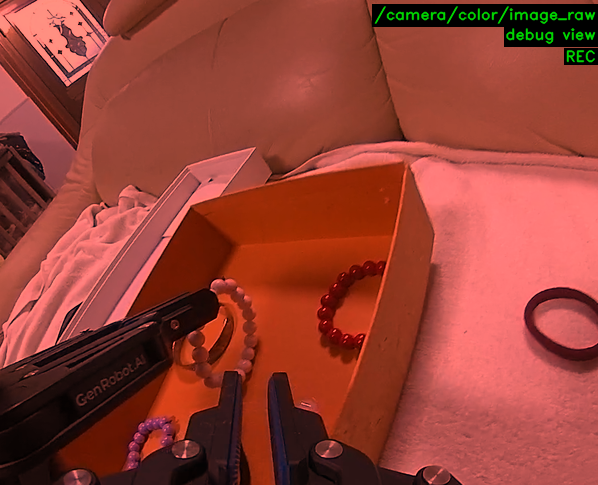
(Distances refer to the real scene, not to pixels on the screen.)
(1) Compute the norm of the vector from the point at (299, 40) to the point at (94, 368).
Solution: 42.0 cm
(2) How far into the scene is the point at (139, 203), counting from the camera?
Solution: 57.9 cm
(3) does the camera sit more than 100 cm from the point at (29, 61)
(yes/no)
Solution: yes
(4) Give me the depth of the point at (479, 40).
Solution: 25.3 cm
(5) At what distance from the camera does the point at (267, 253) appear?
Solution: 30.1 cm
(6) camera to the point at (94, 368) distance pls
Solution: 8.9 cm
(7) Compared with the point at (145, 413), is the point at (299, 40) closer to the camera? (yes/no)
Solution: no
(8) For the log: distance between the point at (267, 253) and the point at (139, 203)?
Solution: 38.6 cm
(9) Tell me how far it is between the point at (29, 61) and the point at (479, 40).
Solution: 310.7 cm
